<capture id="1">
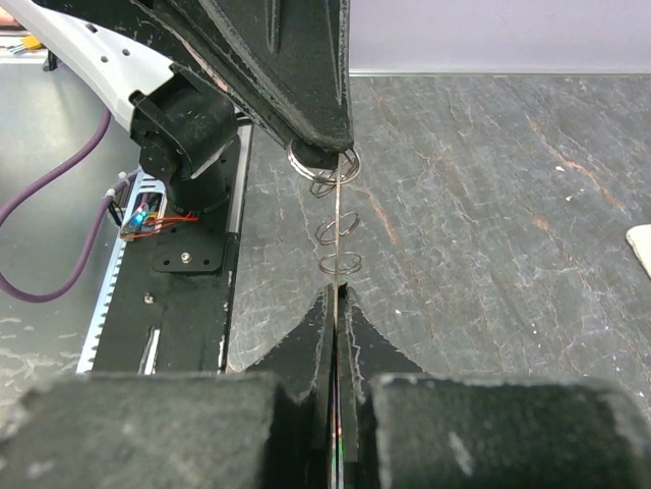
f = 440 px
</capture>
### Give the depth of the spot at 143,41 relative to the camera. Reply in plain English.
Approximately 156 mm.

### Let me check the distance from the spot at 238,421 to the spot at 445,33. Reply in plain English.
I'd say 740 mm.

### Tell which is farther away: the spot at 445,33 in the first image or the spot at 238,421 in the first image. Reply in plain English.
the spot at 445,33 in the first image

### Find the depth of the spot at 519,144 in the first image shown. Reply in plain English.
551 mm, roughly.

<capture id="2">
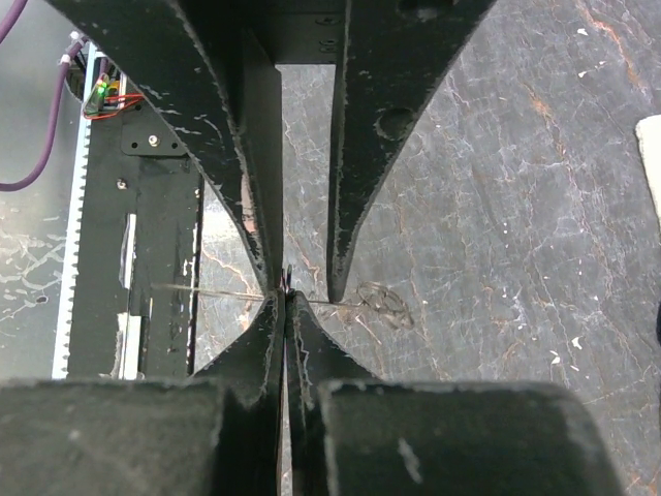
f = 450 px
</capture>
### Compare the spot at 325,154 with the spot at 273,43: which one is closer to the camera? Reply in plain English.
The spot at 273,43.

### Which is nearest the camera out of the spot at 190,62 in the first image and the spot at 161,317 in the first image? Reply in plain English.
Going with the spot at 190,62 in the first image.

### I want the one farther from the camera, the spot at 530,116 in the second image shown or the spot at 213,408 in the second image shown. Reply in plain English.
The more distant is the spot at 530,116 in the second image shown.

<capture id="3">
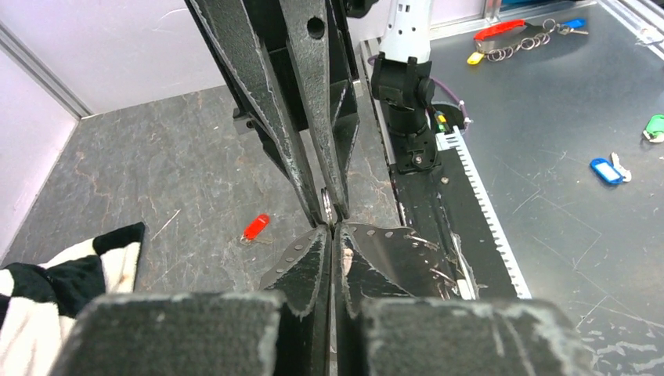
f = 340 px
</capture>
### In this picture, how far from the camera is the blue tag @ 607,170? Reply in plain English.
Approximately 475 mm.

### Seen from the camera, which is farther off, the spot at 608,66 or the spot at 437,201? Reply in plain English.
It's the spot at 608,66.

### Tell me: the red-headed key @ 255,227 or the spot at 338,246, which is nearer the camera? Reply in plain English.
It's the spot at 338,246.

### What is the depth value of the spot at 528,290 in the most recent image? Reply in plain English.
I'd say 409 mm.

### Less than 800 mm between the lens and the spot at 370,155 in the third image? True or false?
True

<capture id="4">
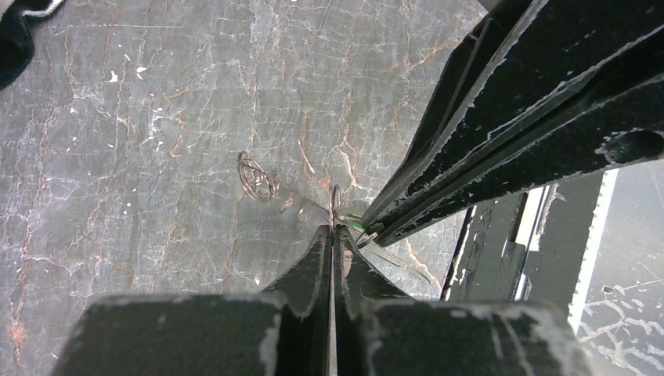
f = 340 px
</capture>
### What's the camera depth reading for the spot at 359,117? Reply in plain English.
Approximately 319 mm.

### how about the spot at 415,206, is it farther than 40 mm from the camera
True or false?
True

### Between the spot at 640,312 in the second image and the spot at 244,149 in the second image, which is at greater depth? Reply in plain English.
The spot at 640,312 in the second image.

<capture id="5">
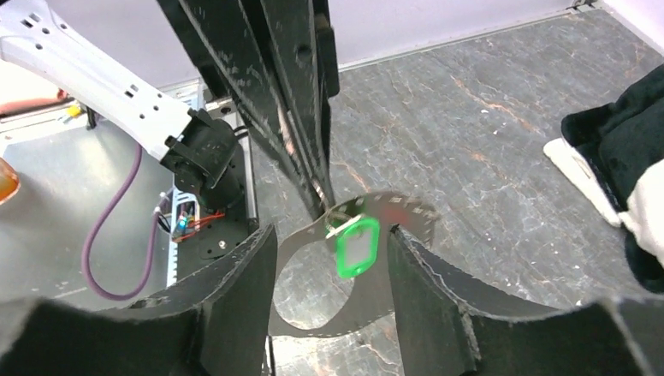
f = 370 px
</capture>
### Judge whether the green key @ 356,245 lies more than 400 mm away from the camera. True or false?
False

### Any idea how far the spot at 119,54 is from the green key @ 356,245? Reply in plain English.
Straight line: 696 mm.

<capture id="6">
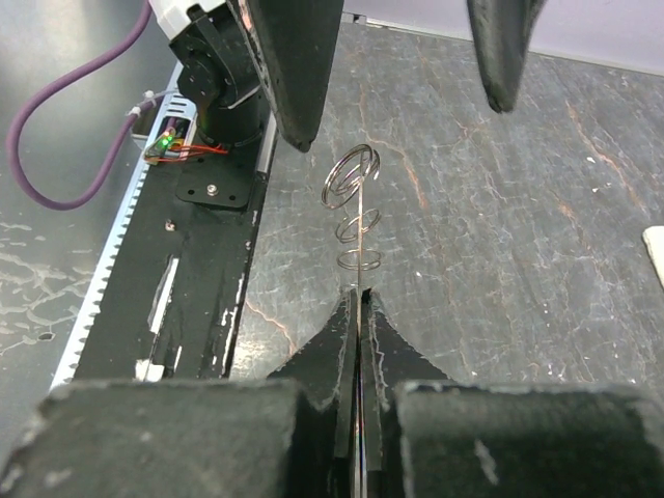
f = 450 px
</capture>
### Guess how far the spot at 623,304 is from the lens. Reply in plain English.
About 438 mm from the camera.

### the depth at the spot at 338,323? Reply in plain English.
111 mm from the camera.

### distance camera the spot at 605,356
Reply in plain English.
I'd say 410 mm.

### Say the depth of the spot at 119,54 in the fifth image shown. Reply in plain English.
Close to 678 mm.

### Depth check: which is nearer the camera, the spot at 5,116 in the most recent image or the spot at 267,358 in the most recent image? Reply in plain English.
It's the spot at 267,358 in the most recent image.

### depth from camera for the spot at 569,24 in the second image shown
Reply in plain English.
About 480 mm from the camera.

